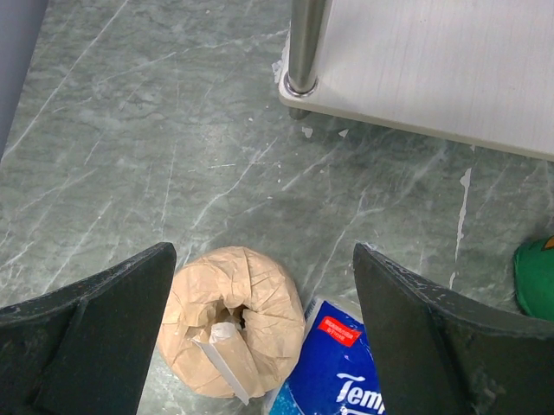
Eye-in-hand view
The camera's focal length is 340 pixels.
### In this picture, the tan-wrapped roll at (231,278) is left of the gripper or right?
Going by the photo, left.

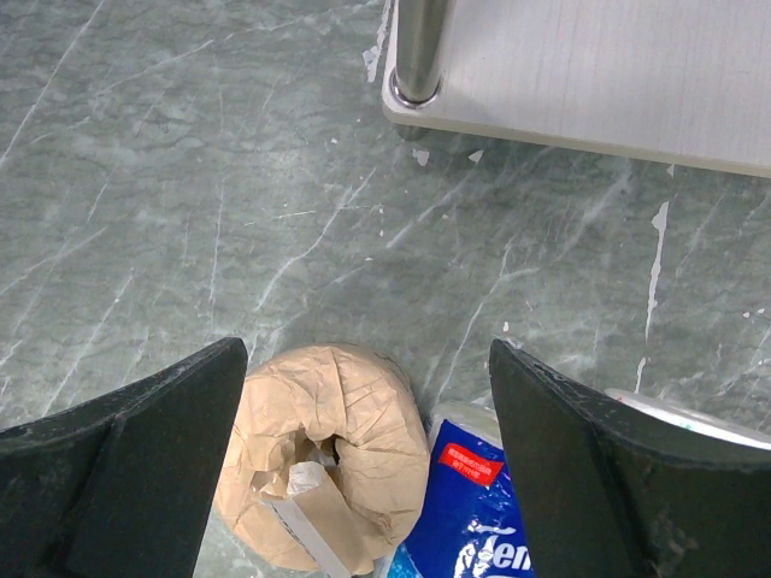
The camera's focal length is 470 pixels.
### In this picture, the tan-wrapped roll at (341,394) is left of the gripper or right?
Going by the photo, left.

